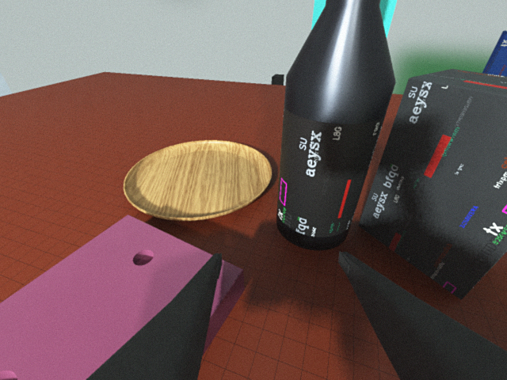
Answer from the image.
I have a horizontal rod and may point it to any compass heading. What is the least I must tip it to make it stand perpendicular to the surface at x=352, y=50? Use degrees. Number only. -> 28
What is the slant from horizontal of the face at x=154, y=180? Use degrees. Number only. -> 0
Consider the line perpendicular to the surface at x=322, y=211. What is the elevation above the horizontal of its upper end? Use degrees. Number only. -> 0
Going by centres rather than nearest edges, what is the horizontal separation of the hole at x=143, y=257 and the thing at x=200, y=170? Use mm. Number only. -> 125
